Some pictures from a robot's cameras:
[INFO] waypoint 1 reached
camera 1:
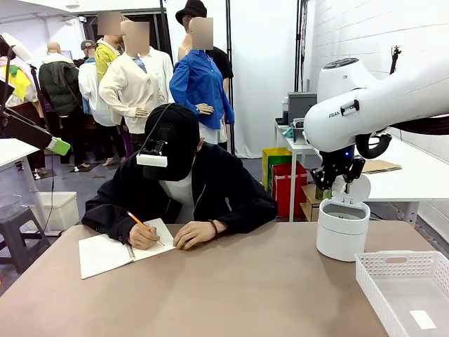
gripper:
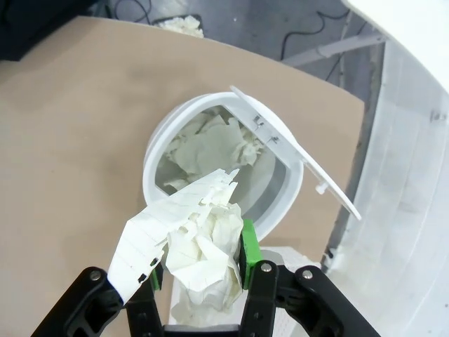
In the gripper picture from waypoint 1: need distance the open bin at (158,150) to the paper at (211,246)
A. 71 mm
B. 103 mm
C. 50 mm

B. 103 mm

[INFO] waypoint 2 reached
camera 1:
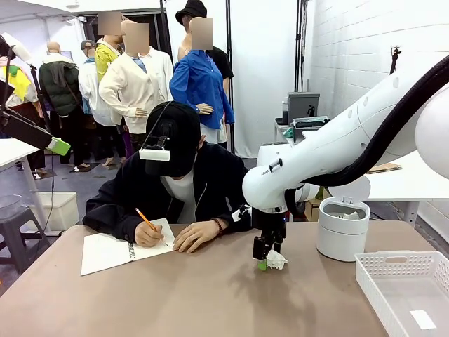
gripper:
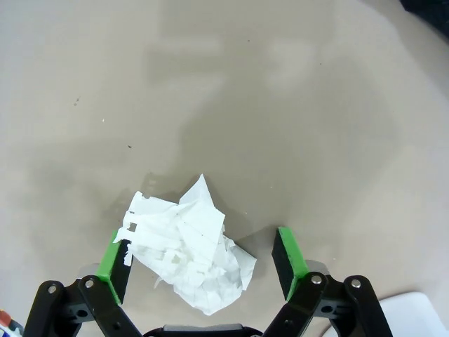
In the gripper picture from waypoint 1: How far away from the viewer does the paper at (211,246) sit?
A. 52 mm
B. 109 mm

B. 109 mm

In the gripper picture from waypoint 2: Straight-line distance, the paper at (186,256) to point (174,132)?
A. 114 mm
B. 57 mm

B. 57 mm

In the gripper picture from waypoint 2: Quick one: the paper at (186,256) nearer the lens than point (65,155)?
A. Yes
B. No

A. Yes

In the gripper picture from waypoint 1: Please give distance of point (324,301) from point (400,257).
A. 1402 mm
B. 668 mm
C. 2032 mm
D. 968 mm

A. 1402 mm

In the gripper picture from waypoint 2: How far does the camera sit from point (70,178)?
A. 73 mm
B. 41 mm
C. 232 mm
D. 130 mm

D. 130 mm

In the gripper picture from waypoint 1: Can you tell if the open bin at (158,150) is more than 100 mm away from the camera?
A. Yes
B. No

A. Yes

